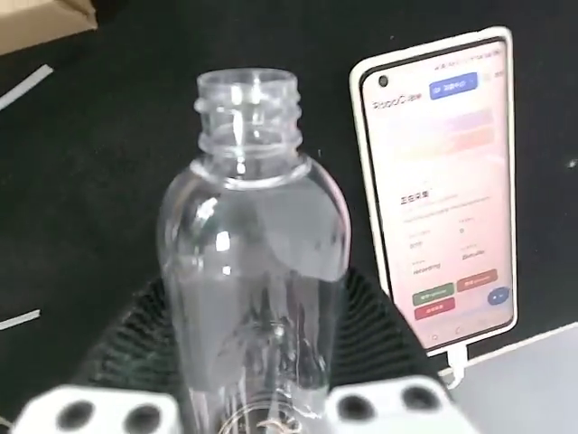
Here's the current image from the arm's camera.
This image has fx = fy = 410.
Query: The point at x=144, y=63 closer than the phone at x=442, y=181?
Result: Yes.
Query: Give me the depth of the point at x=21, y=396. Report lengths in cm.
Result: 20.4
Query: Please tell me whether the point at x=357, y=369 or the point at x=49, y=282 is farther from the camera.
Result: point at x=49, y=282
